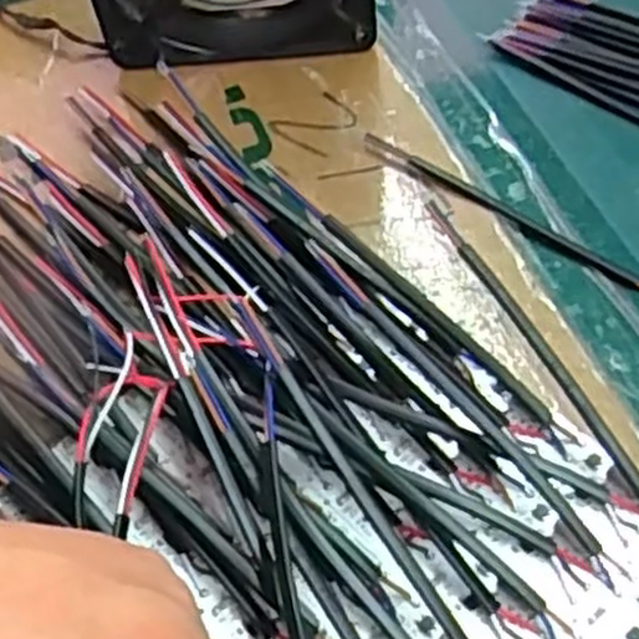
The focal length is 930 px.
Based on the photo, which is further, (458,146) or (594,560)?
(458,146)

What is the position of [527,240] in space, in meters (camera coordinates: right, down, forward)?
(0.080, -0.030, 0.355)

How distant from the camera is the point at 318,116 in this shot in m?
0.406

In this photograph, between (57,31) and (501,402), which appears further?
(57,31)

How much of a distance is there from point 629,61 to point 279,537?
26.1 cm

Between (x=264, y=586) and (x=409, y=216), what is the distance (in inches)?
6.37

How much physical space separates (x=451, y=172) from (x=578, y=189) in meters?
0.051

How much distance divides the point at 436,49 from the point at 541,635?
0.915 ft

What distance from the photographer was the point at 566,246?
0.353 metres

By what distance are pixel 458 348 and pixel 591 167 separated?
0.376ft

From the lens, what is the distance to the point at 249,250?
0.337 m

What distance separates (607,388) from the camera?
312 mm

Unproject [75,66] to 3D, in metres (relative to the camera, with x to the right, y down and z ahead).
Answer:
(-0.110, -0.114, 0.438)

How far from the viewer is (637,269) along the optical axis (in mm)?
344

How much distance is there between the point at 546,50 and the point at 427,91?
0.184 ft

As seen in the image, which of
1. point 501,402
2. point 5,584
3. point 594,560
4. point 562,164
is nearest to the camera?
point 5,584

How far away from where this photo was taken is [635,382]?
31.5cm

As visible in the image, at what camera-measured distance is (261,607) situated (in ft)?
0.890

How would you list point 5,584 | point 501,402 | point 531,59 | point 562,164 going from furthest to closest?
1. point 531,59
2. point 562,164
3. point 501,402
4. point 5,584

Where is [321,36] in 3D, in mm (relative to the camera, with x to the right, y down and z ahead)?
(1, -125, 425)

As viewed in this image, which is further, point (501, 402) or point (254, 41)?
point (254, 41)

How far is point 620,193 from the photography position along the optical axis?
14.51 inches

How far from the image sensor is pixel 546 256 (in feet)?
1.152
